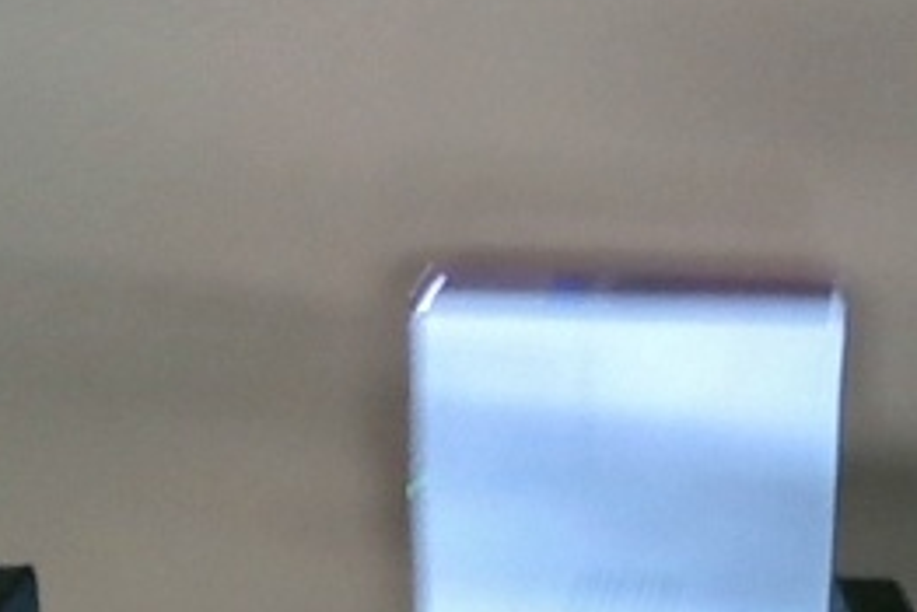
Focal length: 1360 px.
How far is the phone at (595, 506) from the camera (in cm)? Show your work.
True size ≈ 7.6 cm
Edge pixels: (406, 498), (833, 517)
Size in pixels = √((833 - 406)² + (517 - 498)²) = 427 px
Distance = focal length · true size / size in pixels = 1360 · 7.6 / 427 = 24.2 cm
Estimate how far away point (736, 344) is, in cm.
23.4
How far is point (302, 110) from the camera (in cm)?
24.2
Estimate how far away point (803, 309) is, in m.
0.234
